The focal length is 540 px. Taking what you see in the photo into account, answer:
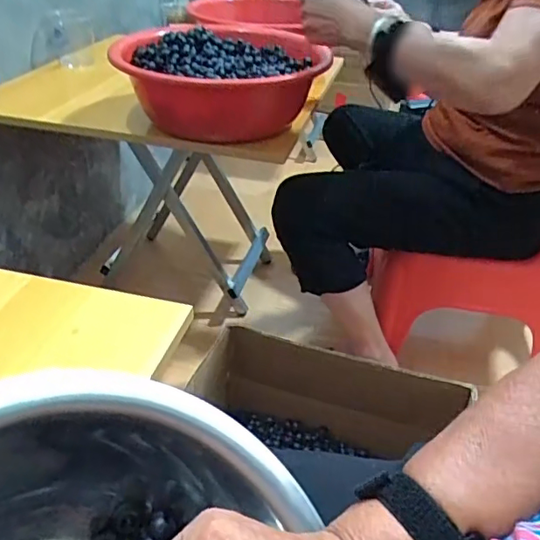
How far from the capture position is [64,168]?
4.033 ft

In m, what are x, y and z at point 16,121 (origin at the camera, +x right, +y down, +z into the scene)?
(-0.407, -0.239, 0.872)

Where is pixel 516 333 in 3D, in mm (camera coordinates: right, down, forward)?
(539, 138, 1189)

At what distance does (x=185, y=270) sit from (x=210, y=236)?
0.12m

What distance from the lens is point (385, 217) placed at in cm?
91.0

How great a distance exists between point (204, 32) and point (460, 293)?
2.054 ft

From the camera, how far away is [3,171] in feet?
3.46

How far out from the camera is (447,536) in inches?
10.21

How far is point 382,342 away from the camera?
40.66 inches

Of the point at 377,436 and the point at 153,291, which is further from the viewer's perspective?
the point at 153,291

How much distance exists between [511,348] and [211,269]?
0.69m

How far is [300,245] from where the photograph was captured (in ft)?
3.08

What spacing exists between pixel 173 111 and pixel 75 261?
636 millimetres

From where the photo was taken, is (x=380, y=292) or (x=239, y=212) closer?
(x=380, y=292)

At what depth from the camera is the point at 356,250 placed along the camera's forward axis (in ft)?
3.13

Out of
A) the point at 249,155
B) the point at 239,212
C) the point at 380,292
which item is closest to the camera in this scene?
the point at 249,155

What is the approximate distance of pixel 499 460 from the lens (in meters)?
0.27

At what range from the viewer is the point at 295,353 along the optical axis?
789mm

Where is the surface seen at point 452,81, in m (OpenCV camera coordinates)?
(0.225, -0.233, 0.673)

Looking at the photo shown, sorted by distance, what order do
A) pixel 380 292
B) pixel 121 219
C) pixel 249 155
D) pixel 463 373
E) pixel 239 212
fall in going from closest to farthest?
pixel 249 155 → pixel 380 292 → pixel 463 373 → pixel 239 212 → pixel 121 219

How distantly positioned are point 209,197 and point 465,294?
0.74m

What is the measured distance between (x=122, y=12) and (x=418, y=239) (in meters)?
0.99

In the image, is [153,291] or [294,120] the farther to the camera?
[153,291]
